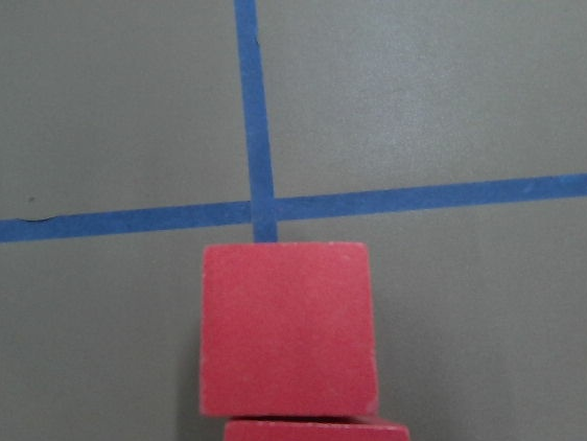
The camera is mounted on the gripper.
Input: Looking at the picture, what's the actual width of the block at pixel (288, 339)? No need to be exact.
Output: 5 centimeters
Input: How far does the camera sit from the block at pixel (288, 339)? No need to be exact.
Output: 14 centimeters
